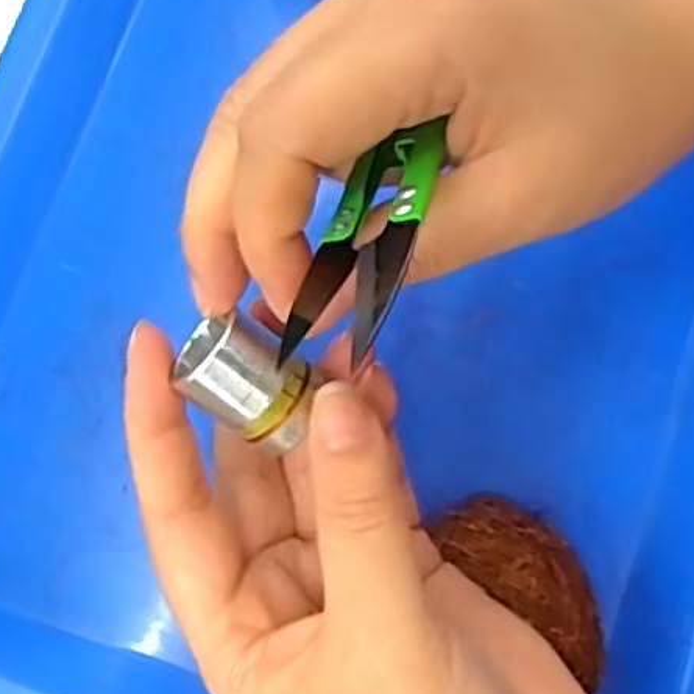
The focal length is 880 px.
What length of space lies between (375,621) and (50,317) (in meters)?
0.15

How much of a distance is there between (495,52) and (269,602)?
5.00 inches

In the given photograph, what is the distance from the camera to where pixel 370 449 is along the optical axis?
0.19 meters

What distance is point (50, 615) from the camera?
0.26 m

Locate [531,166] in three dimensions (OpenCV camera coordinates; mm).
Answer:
(36, -35, 172)

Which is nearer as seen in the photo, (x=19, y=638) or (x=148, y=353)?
(x=148, y=353)

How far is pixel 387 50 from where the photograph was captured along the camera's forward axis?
15.3cm

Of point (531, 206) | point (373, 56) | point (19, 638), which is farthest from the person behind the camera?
point (19, 638)

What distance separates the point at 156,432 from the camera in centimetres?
19.5

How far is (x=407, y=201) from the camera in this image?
16.4cm

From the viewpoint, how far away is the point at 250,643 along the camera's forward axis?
0.636ft

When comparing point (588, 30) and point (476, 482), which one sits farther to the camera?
point (476, 482)

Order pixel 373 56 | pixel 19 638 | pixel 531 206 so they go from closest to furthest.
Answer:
pixel 373 56, pixel 531 206, pixel 19 638

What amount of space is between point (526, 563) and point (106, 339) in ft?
0.48

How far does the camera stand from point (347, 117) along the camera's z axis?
0.16 meters

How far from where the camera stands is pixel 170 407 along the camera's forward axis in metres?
0.20

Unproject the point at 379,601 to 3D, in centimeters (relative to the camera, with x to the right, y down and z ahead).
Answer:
(0.6, 4.9, 17.6)

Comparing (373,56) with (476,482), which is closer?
(373,56)

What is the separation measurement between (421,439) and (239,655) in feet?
0.34

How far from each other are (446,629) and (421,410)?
10.3 centimetres

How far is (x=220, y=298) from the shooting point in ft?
0.62

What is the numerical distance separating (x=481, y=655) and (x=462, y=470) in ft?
0.31

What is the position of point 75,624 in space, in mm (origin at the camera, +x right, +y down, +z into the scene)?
(-82, 83, 266)
